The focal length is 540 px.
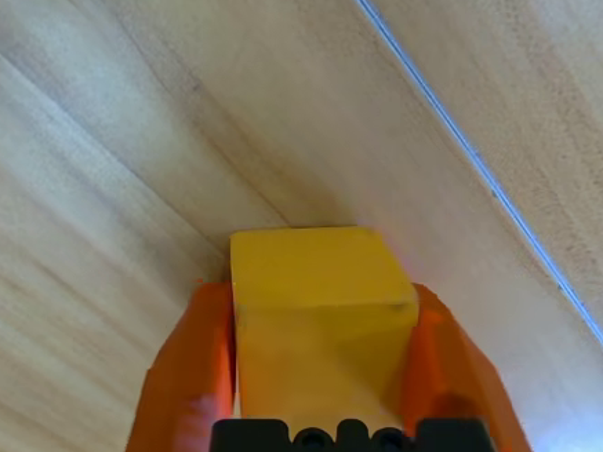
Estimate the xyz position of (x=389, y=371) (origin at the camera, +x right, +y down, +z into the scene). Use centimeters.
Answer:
(2.0, 3.3, 12.2)

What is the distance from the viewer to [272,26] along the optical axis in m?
0.123

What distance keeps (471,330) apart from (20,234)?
5.14 inches

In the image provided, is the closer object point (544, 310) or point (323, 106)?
point (323, 106)

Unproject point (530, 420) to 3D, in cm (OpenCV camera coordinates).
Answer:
(8.2, 7.0, 18.9)

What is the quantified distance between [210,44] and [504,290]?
0.109 m

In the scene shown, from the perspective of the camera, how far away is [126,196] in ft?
0.432

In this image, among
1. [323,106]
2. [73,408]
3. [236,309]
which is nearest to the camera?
[236,309]

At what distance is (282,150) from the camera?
0.134 metres

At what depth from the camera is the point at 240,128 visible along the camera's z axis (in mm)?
130

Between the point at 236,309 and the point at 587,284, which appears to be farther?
the point at 587,284

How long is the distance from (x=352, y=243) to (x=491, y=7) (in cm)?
6.3

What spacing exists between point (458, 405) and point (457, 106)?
0.247ft

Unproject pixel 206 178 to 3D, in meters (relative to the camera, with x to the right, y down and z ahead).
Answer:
(-0.023, -0.011, 0.134)

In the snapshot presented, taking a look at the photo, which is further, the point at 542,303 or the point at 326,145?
the point at 542,303

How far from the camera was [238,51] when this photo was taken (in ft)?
0.406

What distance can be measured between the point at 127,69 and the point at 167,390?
0.230 ft

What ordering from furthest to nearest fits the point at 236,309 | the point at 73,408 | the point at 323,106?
1. the point at 73,408
2. the point at 323,106
3. the point at 236,309

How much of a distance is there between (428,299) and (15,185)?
3.98 inches

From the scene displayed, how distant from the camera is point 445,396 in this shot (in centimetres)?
9.8

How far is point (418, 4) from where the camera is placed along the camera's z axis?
0.127 metres

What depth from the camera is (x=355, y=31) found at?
0.415 ft

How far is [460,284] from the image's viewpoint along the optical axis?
0.159 meters
